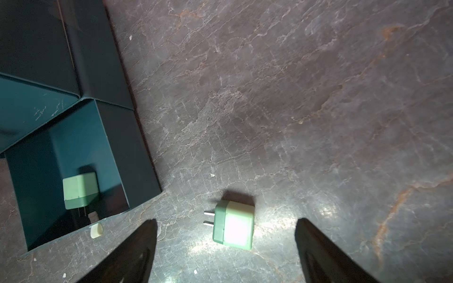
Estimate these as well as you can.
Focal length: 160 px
[request] hmm, the green plug @ (233, 214)... left of my hand or right?
A: left
B: right
[reply] B
[request] Going 4 cm along the direction the fingers point: short of the green plug @ (233, 214) still?
A: Yes
B: No
[reply] A
